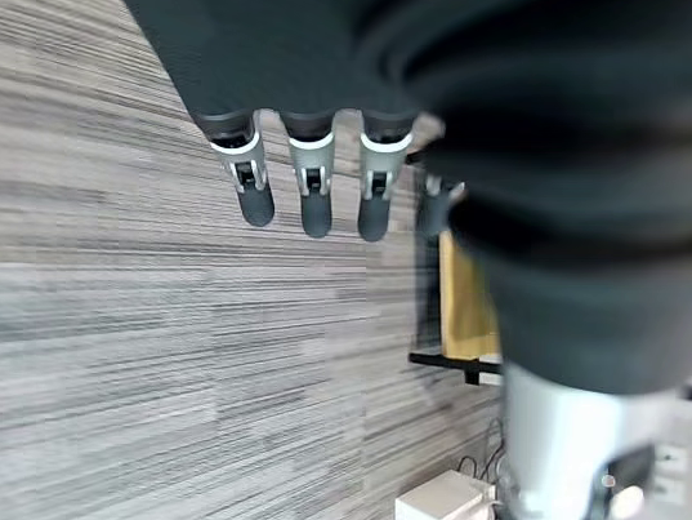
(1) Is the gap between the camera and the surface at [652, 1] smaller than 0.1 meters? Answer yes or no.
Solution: Yes
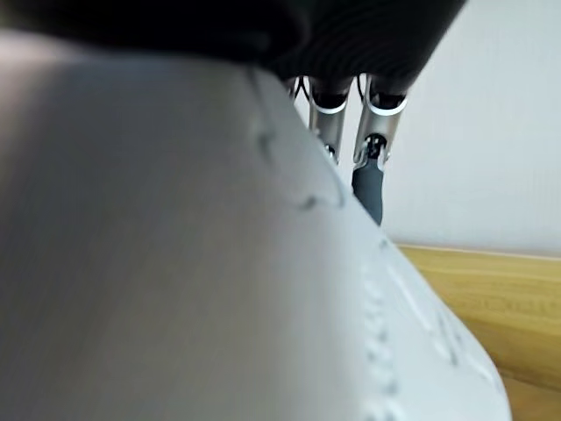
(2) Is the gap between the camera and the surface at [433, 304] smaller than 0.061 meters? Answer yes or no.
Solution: No
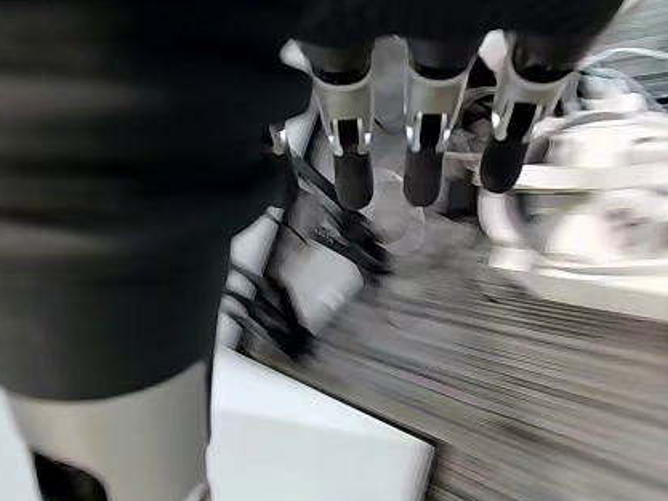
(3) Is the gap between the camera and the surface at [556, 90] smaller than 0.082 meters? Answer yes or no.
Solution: No
